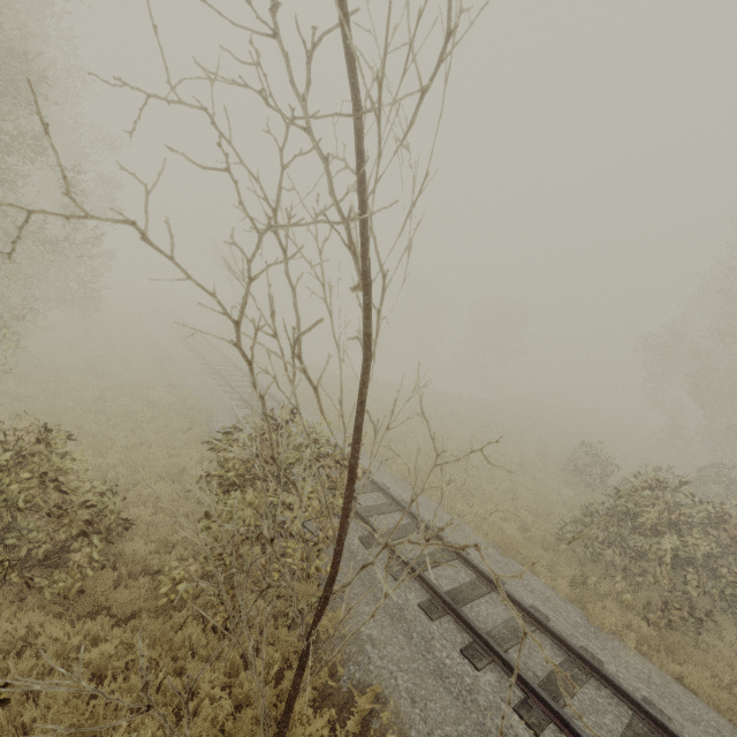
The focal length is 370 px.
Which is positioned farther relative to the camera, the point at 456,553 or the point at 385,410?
the point at 385,410

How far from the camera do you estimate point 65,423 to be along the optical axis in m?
11.2

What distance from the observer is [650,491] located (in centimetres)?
984

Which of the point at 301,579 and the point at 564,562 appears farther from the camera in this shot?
the point at 564,562

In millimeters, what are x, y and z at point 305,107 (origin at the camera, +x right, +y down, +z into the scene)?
(-532, -2209, 3121)

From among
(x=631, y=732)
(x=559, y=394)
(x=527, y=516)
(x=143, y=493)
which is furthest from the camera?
(x=559, y=394)

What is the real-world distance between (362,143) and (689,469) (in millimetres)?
34712

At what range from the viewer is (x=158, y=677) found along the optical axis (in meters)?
5.44

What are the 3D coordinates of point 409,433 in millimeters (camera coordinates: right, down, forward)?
(2142, 3410, 19312)

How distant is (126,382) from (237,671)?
14023 mm

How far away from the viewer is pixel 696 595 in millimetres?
8164

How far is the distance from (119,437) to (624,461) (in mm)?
27853

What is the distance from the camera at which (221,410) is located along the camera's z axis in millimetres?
14992

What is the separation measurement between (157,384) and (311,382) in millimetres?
15486

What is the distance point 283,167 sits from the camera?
2826mm

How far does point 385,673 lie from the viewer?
19.0ft

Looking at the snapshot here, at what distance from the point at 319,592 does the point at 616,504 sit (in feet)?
26.6

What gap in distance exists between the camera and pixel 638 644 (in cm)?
828

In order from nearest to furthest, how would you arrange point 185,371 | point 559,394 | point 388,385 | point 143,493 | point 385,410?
point 143,493, point 185,371, point 385,410, point 388,385, point 559,394

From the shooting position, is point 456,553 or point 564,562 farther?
point 564,562
